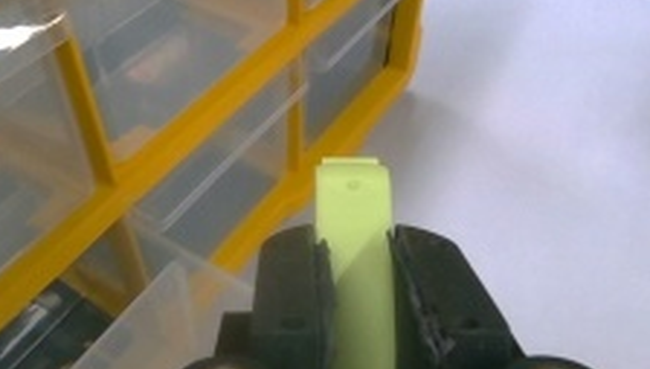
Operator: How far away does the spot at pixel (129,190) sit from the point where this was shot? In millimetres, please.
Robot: ~225mm
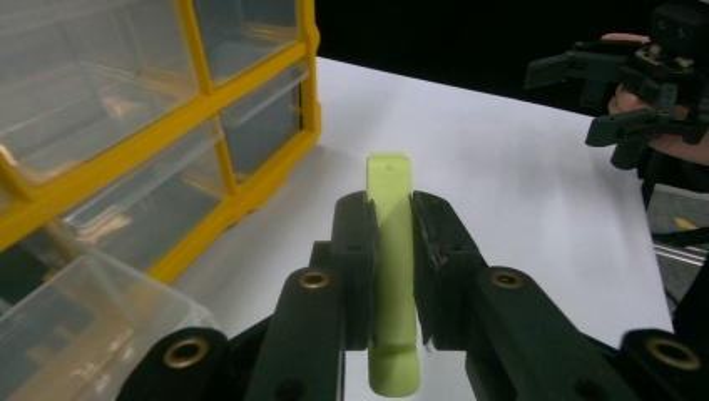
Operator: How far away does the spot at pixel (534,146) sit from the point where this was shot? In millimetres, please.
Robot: ~434mm
